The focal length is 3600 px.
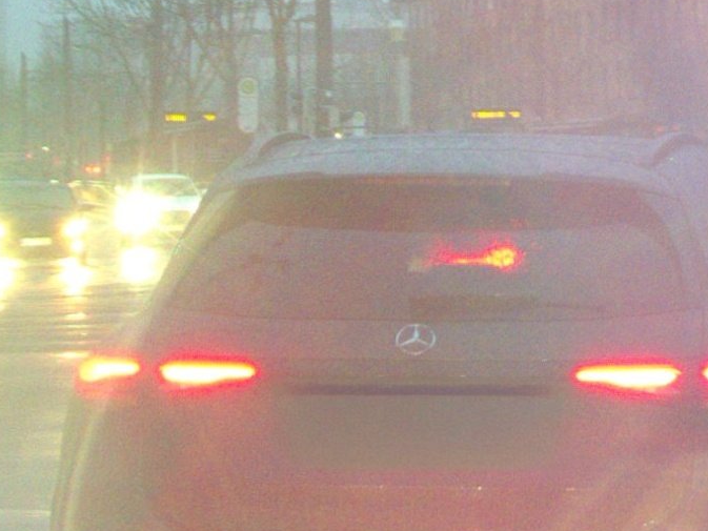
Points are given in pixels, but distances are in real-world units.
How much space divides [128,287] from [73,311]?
0.14 m

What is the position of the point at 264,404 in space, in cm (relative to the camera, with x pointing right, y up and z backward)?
(-19, -29, -770)

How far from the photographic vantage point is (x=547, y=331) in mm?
7670

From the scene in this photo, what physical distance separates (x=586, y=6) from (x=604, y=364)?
30.5 inches

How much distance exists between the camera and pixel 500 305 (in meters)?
7.69

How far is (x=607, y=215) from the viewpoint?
25.2 ft

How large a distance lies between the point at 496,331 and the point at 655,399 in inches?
14.7

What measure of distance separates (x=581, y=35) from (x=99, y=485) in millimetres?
1401

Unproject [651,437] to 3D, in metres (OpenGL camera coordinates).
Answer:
(0.63, -0.36, -7.63)

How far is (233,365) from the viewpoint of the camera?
25.6 ft

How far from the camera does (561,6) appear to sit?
7.82 meters

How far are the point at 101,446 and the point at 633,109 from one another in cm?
135

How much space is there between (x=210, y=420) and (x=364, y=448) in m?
0.33

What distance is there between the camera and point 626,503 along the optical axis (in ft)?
25.0

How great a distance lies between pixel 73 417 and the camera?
798 centimetres

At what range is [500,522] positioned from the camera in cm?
767

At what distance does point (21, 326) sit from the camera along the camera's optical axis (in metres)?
7.75

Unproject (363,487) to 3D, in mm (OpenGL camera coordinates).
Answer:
(20, -471, -7716)
